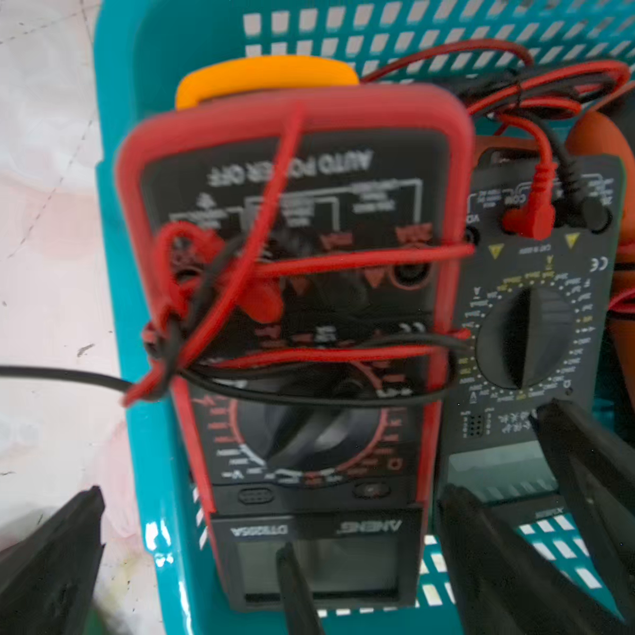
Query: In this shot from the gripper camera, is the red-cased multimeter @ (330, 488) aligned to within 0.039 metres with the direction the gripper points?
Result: Yes.
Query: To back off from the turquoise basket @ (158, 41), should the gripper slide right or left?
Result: Right.
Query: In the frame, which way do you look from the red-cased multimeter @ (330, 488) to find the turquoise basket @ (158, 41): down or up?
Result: Up.
